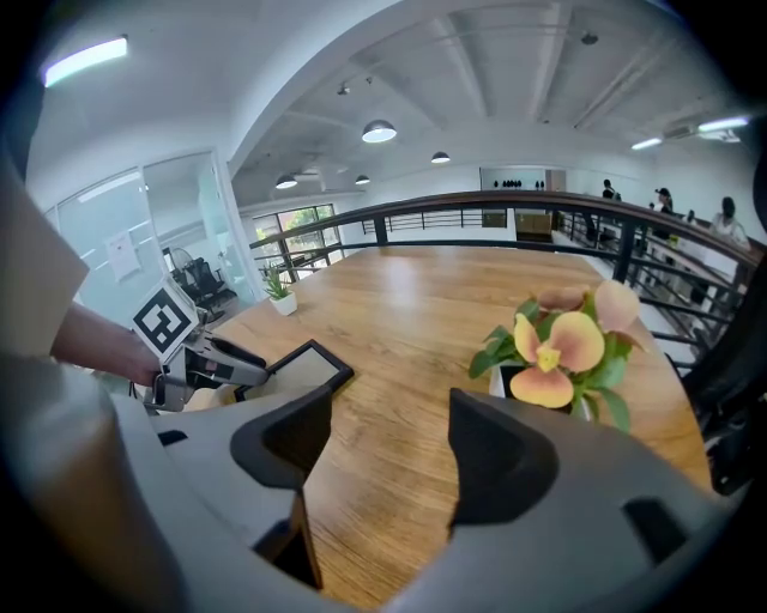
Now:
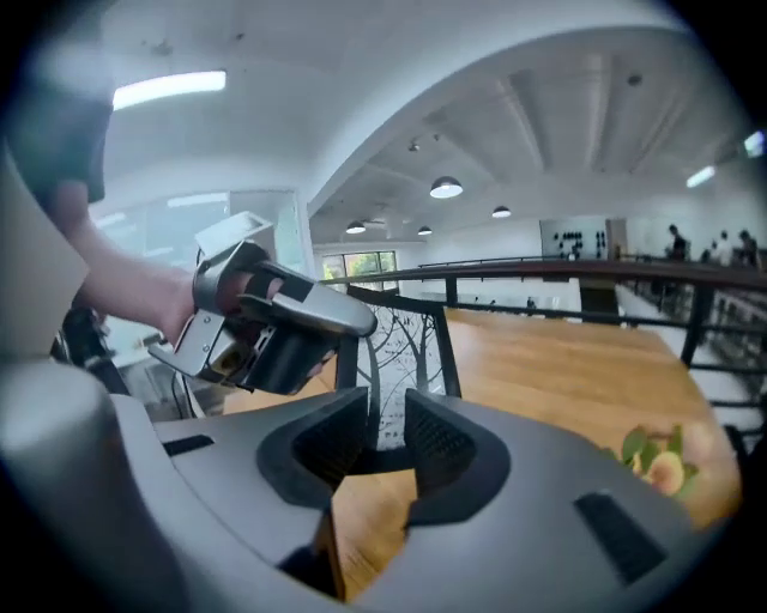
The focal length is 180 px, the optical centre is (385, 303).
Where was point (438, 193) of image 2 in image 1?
[370, 137]
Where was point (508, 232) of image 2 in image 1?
[448, 178]
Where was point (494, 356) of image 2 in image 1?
[410, 276]
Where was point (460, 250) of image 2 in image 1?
[400, 198]
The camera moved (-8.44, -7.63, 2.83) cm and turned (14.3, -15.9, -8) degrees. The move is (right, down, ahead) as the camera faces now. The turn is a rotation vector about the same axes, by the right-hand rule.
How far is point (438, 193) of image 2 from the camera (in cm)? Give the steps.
Same point in image 1: (370, 137)
Lens distortion: too large to triangulate
Depth by eye ≈ 245.4 cm
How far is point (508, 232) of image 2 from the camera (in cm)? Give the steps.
Same point in image 1: (448, 178)
Lens distortion: too large to triangulate
Depth by eye ≈ 458.6 cm
